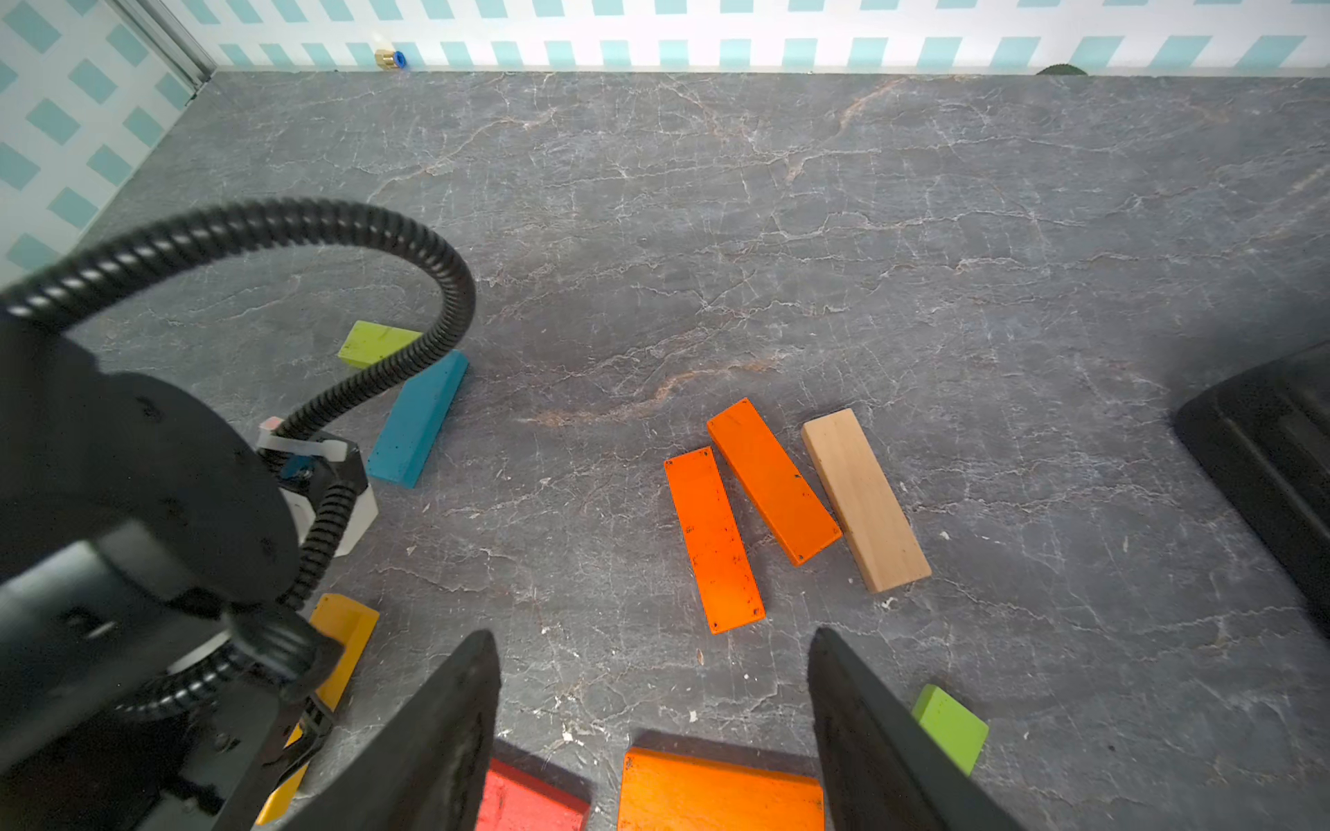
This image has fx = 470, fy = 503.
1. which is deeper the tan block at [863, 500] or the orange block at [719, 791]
the tan block
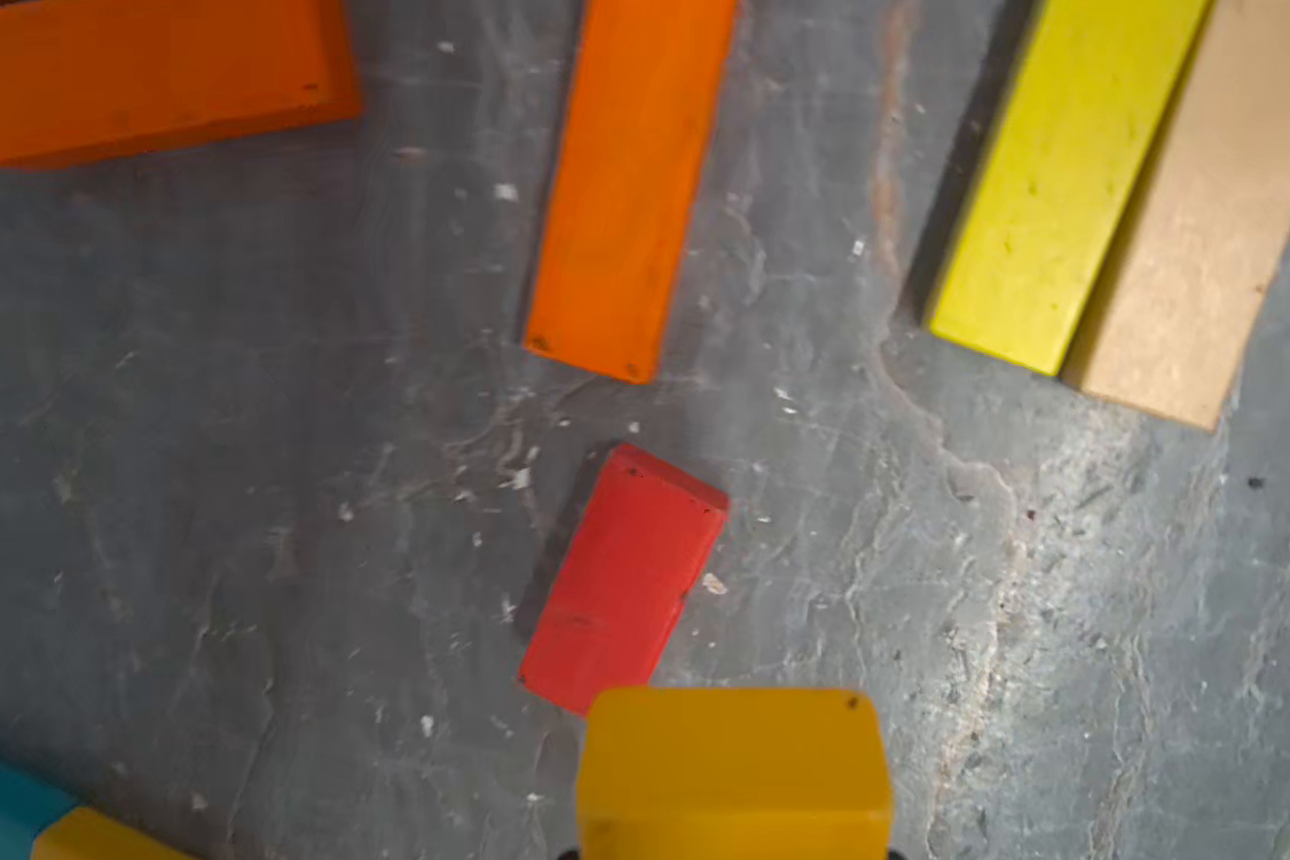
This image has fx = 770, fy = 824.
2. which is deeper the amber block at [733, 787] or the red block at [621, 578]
the red block
